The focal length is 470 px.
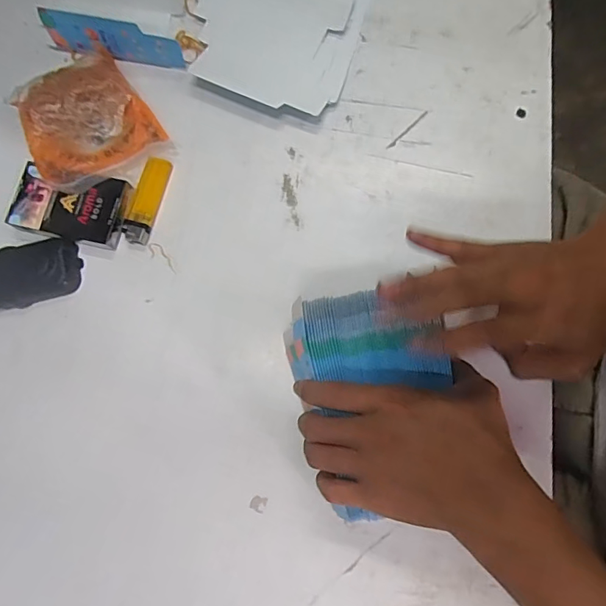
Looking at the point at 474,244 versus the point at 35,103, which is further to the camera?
the point at 35,103

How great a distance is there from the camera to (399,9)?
46.2 centimetres

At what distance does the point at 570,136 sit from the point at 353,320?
1072 mm

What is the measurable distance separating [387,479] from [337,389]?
66mm

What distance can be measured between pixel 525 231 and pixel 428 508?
0.244 meters

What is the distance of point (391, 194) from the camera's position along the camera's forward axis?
0.423 metres

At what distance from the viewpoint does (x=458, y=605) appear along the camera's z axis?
355 mm

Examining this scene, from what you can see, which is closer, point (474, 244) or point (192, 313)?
point (474, 244)

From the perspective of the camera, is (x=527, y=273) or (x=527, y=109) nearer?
(x=527, y=273)

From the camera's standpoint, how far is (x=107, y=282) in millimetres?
429

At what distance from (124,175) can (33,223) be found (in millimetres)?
89

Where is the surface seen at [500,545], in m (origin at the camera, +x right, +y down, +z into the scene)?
(0.114, 0.140, 0.268)

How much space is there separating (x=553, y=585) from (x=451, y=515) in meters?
0.062

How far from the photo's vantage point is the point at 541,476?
0.367 meters

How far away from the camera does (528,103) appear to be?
1.408 ft

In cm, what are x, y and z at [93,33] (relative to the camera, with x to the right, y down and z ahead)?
(-19.3, -24.9, 44.6)

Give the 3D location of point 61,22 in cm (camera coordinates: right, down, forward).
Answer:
(-21.9, -25.5, 44.0)

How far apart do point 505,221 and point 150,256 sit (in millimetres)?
314

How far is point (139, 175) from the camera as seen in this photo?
438 mm

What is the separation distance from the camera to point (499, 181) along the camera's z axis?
16.23 inches

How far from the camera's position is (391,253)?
0.412 meters
